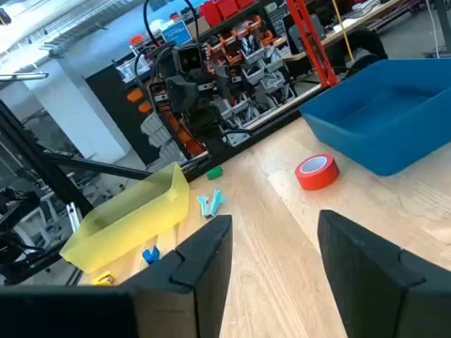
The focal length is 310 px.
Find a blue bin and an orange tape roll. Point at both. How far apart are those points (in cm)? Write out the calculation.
Blue bin: at (443, 103), depth ≈ 34.9 cm
Orange tape roll: at (316, 172), depth ≈ 43.1 cm
Gap in the image plane ≈ 15.2 cm
Depth gap = 43.1 - 34.9 = 8.2 cm
Straight-line distance = sqrt(gap in the image plane^2 + depth gap^2) = sqrt(15.2^2 + 8.2^2) = 17.3 cm
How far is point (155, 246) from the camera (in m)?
0.531
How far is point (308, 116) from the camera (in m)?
0.532
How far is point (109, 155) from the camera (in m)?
4.732
